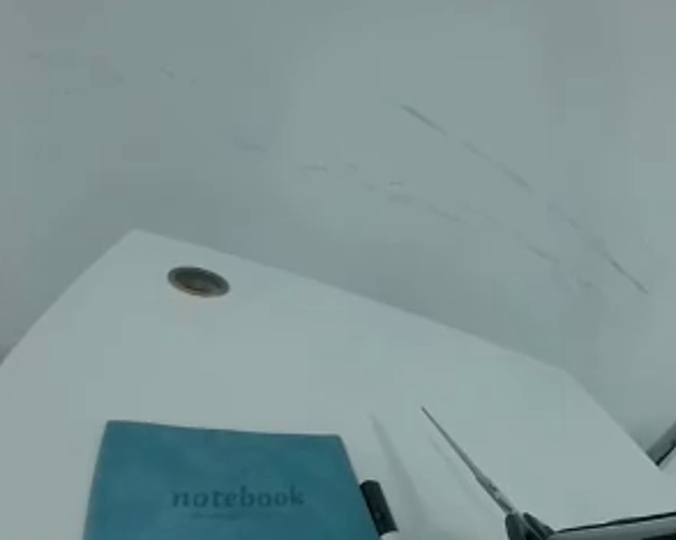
Estimate the camera's range to the spot at pixel (254, 268). Use m. Round it.
0.50

distance from camera to the black marker? Use m. Round it.
0.17

